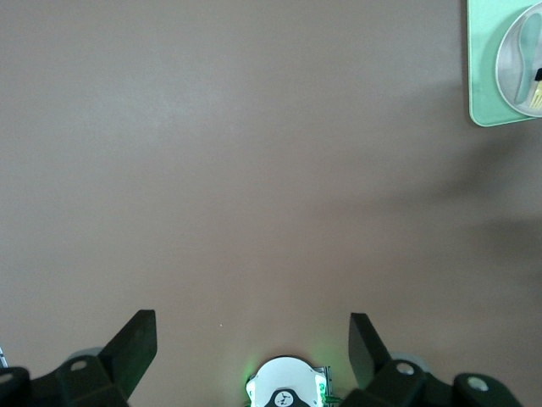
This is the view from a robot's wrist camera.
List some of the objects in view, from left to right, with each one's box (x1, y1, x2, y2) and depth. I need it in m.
mint green tray: [467, 0, 539, 126]; 0.583 m
white round plate: [495, 3, 542, 117]; 0.592 m

